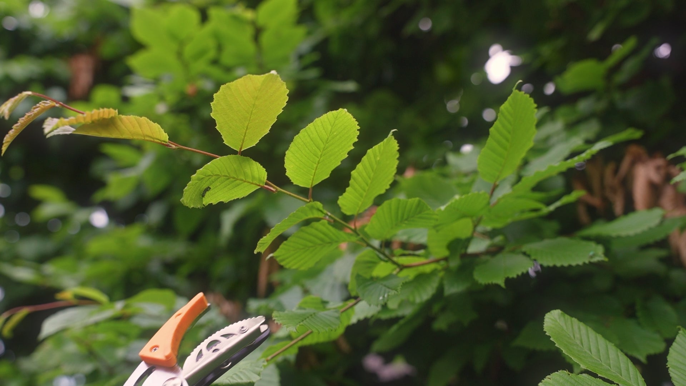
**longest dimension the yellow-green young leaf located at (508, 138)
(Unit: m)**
0.069m

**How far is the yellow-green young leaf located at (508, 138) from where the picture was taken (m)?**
0.404m

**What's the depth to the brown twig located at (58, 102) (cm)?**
33.0cm

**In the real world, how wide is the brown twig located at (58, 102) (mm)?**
2mm

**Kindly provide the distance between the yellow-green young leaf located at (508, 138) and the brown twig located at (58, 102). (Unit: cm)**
30.0cm

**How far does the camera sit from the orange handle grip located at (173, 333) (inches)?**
13.5in

